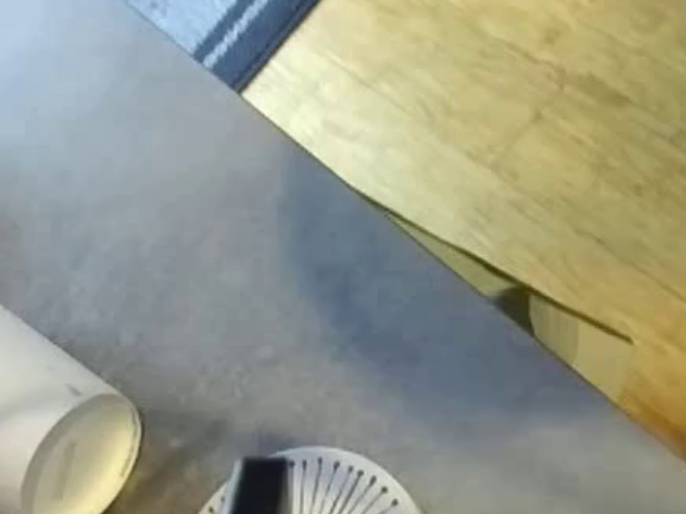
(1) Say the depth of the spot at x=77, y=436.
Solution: 41.8 centimetres
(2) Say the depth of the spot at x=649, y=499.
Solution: 34.4 centimetres
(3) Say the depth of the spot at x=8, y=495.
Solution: 40.1 centimetres
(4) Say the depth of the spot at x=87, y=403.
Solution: 40.8 centimetres
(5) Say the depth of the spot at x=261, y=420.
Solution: 42.5 centimetres
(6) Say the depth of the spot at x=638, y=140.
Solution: 132.1 centimetres
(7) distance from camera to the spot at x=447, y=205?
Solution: 141.2 centimetres
